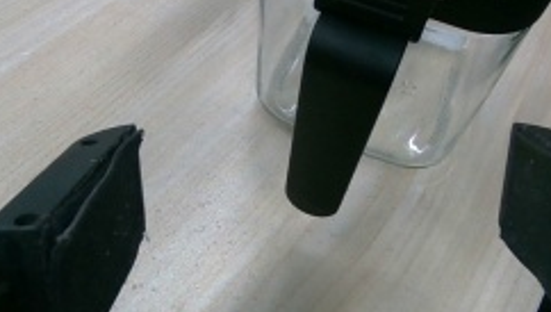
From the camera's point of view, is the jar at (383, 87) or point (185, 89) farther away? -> Point (185, 89).
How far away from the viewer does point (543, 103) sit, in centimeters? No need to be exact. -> 19 cm.
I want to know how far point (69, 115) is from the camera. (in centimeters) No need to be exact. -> 17 cm.
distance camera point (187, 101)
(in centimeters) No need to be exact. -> 18 cm.
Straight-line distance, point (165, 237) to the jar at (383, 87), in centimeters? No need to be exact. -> 9 cm.
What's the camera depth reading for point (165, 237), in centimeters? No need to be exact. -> 15 cm.
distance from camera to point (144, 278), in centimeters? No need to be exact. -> 15 cm.
